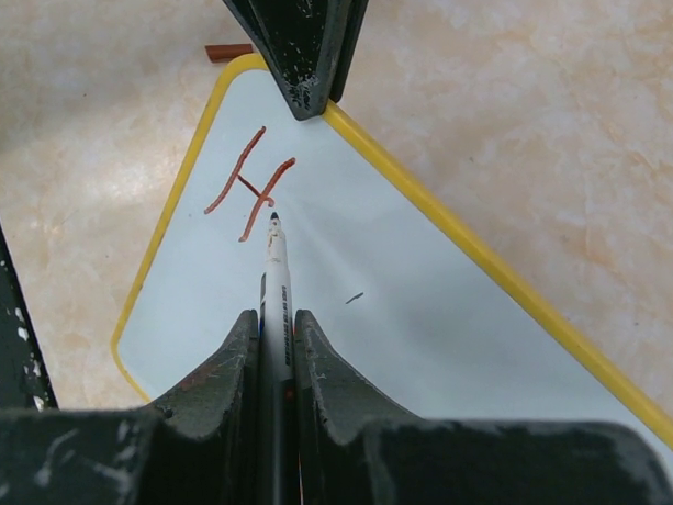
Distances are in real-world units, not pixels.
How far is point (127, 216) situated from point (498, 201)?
1.037 feet

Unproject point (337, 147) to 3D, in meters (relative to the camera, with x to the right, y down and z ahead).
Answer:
(0.000, -0.039, 0.179)

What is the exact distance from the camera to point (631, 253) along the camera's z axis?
0.413 meters

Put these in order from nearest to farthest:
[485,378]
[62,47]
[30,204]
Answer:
[485,378]
[30,204]
[62,47]

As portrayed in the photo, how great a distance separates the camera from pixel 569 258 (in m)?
0.409

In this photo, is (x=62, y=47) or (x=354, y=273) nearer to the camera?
(x=354, y=273)

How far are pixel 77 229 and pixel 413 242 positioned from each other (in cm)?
32.8

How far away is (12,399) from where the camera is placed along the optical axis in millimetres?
359

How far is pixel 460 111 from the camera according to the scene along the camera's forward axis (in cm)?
42.6

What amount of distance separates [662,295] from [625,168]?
0.362 ft

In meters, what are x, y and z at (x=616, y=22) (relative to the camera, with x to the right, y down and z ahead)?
(0.252, -0.208, 0.450)

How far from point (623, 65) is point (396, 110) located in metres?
0.207

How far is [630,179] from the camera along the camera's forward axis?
16.71 inches

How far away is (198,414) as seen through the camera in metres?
0.070

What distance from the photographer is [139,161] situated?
401 millimetres

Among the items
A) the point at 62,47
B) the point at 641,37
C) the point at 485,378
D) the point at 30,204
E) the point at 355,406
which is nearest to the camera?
the point at 355,406

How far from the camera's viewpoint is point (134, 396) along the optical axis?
367 mm

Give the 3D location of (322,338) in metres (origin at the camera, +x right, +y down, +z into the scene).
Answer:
(-0.004, 0.021, 0.115)

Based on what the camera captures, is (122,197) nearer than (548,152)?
Yes

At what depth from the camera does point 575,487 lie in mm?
33

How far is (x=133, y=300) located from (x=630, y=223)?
40.0 cm

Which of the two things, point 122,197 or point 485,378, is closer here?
point 485,378
